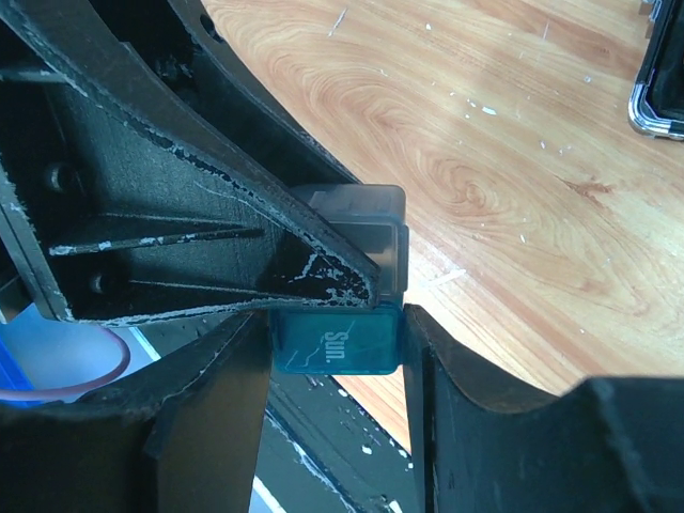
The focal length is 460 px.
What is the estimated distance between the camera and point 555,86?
0.827ft

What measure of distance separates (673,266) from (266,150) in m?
0.216

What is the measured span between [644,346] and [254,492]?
12.25 inches

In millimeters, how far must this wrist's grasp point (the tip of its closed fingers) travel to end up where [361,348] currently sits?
22

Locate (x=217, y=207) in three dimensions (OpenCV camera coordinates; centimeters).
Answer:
(-3.0, -1.2, 11.1)

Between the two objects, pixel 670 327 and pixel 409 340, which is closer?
pixel 409 340

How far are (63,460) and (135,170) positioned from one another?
7.4cm

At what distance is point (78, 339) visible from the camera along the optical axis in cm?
51.0

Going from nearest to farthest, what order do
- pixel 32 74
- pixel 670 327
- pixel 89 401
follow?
pixel 89 401 < pixel 32 74 < pixel 670 327

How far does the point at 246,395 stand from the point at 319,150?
69 mm

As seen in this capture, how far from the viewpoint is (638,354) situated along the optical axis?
0.775ft

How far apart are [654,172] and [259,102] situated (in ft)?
0.692

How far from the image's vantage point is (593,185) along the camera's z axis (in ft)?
0.801

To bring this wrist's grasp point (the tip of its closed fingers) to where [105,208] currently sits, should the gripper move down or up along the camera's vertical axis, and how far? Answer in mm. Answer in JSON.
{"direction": "up", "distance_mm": 29}

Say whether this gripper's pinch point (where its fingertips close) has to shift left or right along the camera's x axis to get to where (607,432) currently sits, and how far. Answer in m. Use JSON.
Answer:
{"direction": "right", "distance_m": 0.020}

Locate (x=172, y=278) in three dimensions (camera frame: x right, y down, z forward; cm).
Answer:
(-4.6, 0.6, 12.5)

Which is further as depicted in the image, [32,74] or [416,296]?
[416,296]

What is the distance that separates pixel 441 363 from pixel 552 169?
205 millimetres

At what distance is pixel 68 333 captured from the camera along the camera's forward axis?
0.520m

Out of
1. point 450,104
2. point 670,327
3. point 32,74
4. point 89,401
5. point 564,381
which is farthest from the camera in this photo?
point 450,104

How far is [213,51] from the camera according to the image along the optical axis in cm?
12.2

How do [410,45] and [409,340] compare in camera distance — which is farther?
[410,45]

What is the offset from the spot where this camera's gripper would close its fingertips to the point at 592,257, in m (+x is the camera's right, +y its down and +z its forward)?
(0.139, -0.017, 0.097)

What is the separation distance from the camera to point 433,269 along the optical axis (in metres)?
0.295

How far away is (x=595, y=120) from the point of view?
24.2 cm

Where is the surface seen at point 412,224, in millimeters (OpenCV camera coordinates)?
(46, -21, 301)

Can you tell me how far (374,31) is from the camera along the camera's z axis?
0.310m
